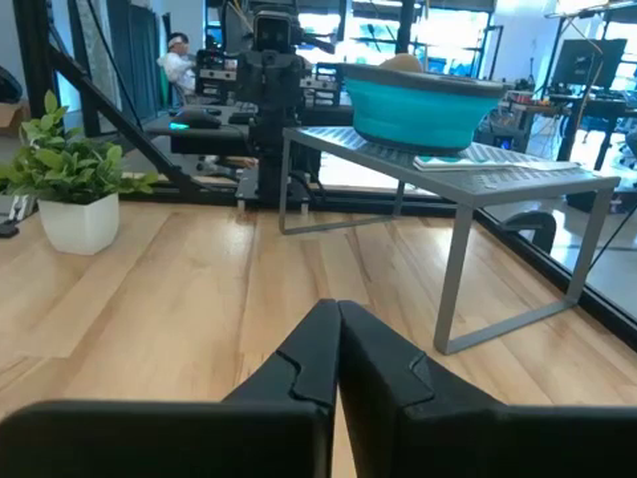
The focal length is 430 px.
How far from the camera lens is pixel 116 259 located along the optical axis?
0.51 metres

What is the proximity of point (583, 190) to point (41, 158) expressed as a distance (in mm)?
540

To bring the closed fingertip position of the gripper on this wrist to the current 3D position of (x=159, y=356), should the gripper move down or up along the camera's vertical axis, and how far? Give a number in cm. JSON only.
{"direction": "down", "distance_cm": 8.0}

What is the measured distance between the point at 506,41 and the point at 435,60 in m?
0.67

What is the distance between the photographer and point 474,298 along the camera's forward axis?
50.4cm

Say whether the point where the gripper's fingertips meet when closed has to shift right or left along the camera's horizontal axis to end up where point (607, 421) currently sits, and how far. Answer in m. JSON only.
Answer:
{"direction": "right", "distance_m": 0.017}

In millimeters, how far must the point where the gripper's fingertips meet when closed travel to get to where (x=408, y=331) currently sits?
336

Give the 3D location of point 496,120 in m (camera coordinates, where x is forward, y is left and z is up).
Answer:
(4.804, -1.957, 1.303)

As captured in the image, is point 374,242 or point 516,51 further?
point 516,51

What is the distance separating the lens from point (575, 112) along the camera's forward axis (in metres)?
3.98

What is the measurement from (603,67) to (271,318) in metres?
4.62

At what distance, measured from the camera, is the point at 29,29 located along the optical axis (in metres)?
0.60

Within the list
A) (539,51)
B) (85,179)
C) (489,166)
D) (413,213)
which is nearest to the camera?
(489,166)

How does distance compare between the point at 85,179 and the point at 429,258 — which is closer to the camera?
the point at 85,179

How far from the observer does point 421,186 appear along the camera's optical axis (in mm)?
385

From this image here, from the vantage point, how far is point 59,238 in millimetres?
505

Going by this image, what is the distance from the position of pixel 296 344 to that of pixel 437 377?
2.5 cm

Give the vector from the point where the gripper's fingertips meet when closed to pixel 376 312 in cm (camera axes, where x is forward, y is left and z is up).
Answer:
(34.7, -5.4, -5.8)

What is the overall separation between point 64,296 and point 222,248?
0.20m

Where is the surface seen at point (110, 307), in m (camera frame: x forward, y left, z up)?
(0.418, 0.206, -0.068)

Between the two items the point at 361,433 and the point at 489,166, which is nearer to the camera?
the point at 361,433

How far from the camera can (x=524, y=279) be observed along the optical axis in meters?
0.56

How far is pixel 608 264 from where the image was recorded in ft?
9.52

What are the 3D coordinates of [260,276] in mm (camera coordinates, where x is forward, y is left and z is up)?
(506, 68, -45)

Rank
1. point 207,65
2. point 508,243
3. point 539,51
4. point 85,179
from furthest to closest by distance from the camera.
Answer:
point 539,51
point 508,243
point 207,65
point 85,179

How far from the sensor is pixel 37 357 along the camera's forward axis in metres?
0.34

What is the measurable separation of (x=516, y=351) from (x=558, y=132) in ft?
15.29
